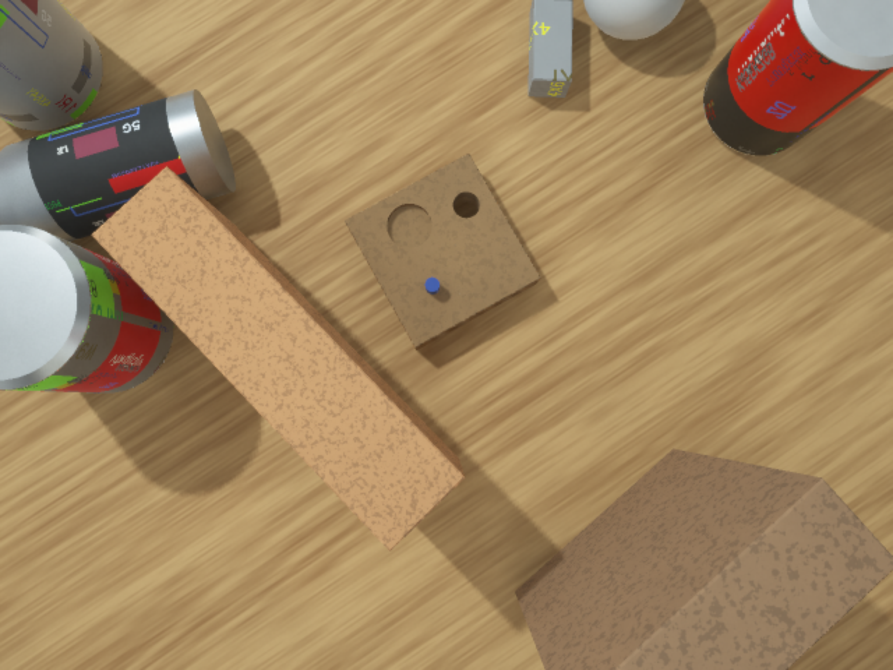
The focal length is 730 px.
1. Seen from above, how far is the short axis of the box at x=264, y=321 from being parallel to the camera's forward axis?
46°
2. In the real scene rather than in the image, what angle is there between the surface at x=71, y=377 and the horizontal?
90°
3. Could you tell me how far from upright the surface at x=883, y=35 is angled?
90°
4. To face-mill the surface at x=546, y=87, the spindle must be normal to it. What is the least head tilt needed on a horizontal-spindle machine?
1°
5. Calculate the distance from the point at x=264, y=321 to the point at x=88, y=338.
82 mm
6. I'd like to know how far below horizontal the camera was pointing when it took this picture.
85°
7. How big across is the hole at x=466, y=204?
15 mm
